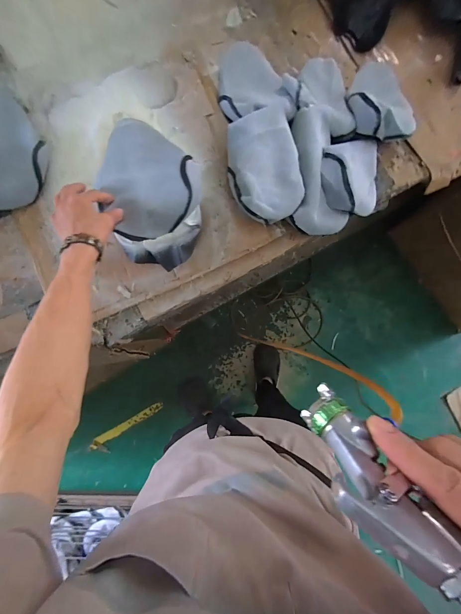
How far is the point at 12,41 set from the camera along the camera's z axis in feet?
2.215

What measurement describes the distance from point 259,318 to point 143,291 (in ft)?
2.718

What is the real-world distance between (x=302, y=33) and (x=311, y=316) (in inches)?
42.21

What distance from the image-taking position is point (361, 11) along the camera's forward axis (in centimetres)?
87.5

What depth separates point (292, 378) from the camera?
4.676 feet

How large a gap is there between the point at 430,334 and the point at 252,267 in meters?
1.168

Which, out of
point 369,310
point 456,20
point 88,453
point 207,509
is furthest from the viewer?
point 369,310

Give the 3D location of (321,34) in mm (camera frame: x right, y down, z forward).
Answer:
(276, -829, 880)

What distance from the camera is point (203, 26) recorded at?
786 mm

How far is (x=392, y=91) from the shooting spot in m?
0.822

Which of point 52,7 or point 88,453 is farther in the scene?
point 88,453

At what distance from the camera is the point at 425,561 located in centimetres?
13.5

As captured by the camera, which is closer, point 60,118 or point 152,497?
point 152,497

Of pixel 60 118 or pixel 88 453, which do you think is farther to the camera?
pixel 88 453

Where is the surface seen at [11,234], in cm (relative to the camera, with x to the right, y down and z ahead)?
(-54.1, -18.0, 71.5)

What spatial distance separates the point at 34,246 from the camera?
2.337 ft

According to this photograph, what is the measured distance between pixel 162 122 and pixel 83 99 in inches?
8.44

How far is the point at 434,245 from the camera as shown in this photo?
1282mm

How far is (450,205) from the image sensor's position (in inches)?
45.29

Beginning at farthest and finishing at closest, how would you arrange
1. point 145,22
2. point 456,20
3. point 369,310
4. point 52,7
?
point 369,310 > point 456,20 > point 145,22 > point 52,7

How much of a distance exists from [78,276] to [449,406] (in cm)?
174.3

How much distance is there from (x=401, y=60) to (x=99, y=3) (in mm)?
877

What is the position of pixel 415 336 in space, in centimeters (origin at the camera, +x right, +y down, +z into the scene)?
(92.3, 14.5, 144.1)
